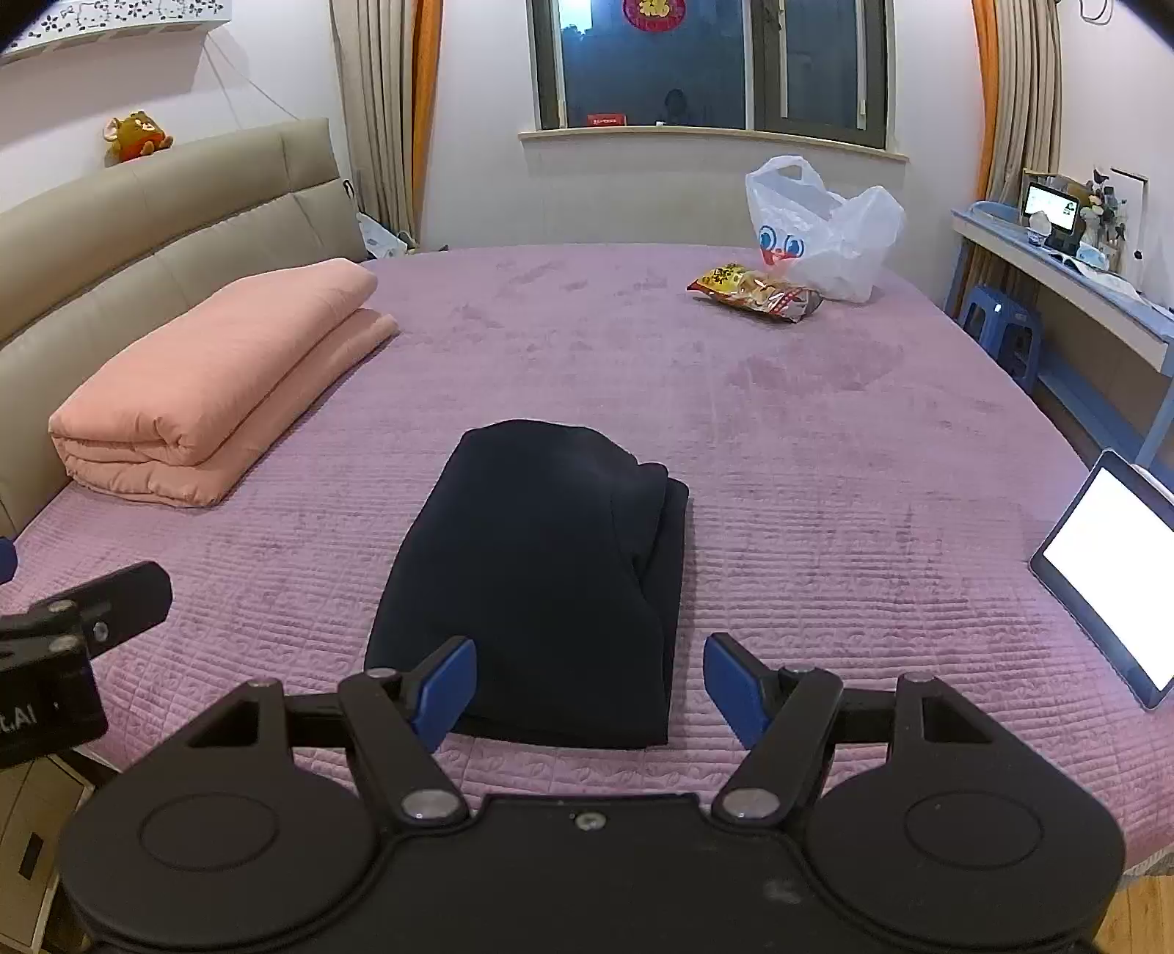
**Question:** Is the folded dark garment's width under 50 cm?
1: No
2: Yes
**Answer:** 2

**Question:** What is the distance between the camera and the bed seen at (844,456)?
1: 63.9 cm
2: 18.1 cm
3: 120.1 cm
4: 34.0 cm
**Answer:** 1

